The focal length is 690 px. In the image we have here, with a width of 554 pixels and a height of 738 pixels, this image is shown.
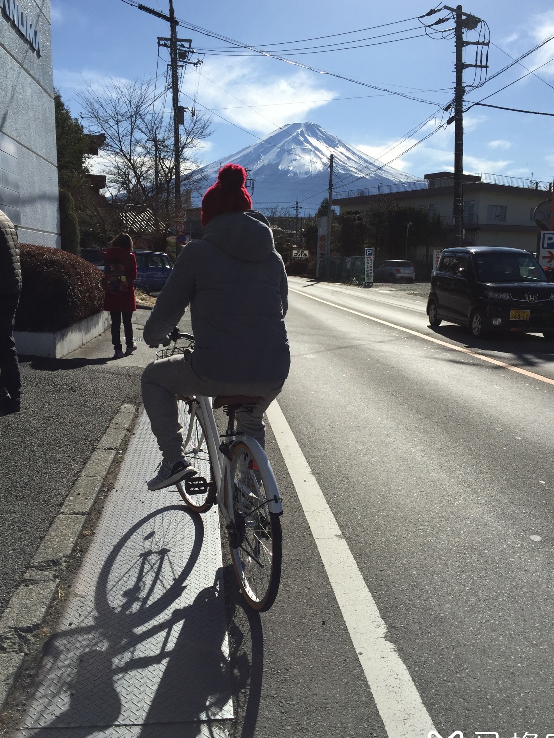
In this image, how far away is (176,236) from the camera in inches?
1096

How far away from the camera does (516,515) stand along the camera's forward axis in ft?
14.2

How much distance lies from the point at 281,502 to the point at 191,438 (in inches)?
61.9

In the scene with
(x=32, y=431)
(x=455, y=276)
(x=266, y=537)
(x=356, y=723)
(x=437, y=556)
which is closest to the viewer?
(x=356, y=723)

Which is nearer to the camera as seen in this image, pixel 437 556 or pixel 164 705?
pixel 164 705

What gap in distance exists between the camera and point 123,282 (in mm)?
10410

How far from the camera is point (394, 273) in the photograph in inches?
1890

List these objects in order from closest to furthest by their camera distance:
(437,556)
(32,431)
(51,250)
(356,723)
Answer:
(356,723) → (437,556) → (32,431) → (51,250)

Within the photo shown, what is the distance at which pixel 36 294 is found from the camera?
367 inches

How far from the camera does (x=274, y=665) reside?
2718mm

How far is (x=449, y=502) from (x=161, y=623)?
2.26 m

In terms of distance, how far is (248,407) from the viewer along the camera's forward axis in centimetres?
338

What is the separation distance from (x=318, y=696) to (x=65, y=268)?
27.3 ft

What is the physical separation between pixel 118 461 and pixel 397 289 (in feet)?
107

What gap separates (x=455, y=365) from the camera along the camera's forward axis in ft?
34.0

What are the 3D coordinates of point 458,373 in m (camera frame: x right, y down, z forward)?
(2.55, 0.06, 9.69)

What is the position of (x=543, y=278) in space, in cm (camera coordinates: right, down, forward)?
(543, -183, 1407)

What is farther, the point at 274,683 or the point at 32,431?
the point at 32,431

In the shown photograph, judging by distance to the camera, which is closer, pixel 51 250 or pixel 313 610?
pixel 313 610

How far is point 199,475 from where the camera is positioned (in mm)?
4074

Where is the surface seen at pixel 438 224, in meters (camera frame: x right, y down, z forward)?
(13.71, -12.30, 58.81)

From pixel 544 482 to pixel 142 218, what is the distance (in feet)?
93.7

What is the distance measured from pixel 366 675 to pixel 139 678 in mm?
870
